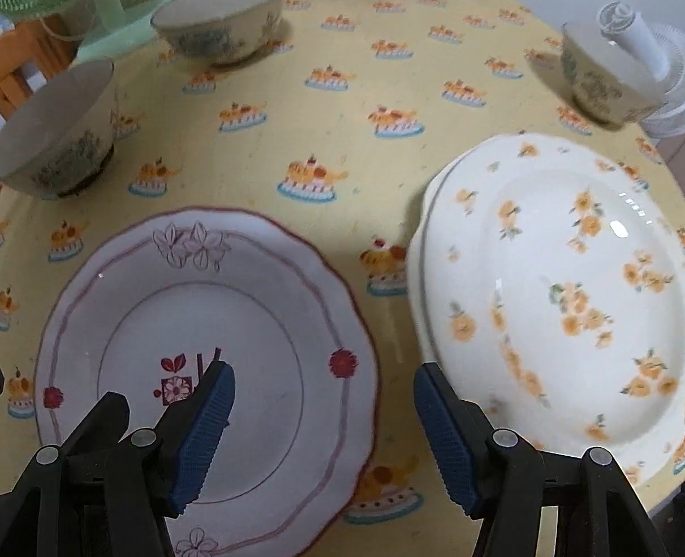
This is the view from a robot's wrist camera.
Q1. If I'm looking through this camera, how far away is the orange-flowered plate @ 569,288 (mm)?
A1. 168 millimeters

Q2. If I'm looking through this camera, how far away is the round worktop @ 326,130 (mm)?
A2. 230 millimeters

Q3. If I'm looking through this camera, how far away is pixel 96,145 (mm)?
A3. 179 millimeters

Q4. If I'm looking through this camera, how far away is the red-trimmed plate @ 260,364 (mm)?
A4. 159 millimeters

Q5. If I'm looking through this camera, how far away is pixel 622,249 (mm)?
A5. 173 millimeters

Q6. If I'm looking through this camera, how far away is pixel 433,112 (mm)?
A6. 241 millimeters

